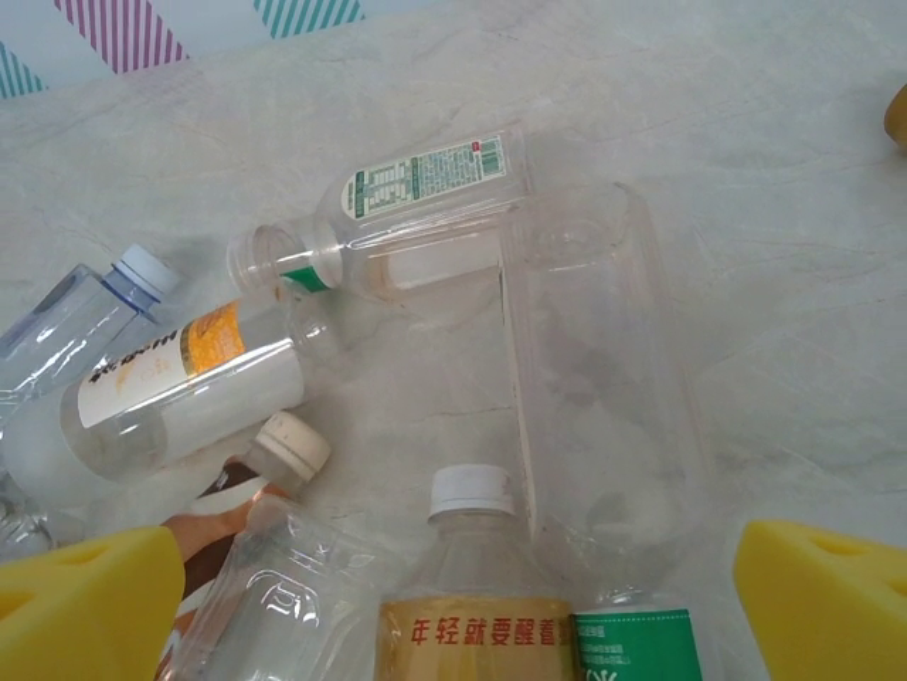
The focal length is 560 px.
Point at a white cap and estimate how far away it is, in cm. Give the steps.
Location: (474, 485)
Edges: (432, 490), (509, 489)
Apparent span = √((509 - 432)² + (490 - 489)²) = 77 px
Physical span ≈ 2.9 cm
Depth = focal length · physical span / apparent span = 560 · 2.9 / 77 = 21.1 cm
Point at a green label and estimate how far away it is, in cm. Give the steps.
Location: (625, 646)
Edges: (580, 650), (694, 644)
Apparent span = √((694 - 580)² + (650 - 644)²) = 114 px
Physical span ≈ 3.2 cm
Depth = focal length · physical span / apparent span = 560 · 3.2 / 114 = 15.7 cm
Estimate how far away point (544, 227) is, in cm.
29.1
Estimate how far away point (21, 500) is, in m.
0.29
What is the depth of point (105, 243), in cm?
39.5
